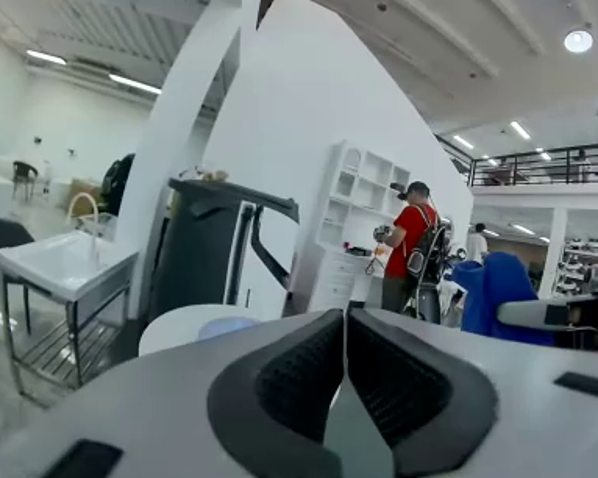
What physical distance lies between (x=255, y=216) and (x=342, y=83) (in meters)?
2.254

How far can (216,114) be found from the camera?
419.9cm

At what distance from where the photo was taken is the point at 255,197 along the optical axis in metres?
1.174

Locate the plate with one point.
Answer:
(230,327)

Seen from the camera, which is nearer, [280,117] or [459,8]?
[280,117]

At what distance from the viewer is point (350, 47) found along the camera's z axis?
7.657 feet

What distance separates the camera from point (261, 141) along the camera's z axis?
233.0cm

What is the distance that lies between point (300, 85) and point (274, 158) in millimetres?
917

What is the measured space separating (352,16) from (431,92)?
3259 millimetres

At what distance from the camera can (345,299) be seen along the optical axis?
2198 mm

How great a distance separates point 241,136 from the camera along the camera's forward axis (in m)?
2.281

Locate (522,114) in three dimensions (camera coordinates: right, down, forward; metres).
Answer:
(4.899, -2.595, 3.298)

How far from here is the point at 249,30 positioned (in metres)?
1.751

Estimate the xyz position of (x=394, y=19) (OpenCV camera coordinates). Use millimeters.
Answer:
(1937, -4790, 3504)

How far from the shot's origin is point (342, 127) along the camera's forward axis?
8.176ft

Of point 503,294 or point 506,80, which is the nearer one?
point 503,294

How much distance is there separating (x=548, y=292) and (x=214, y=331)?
5.271 metres

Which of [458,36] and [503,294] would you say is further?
[458,36]
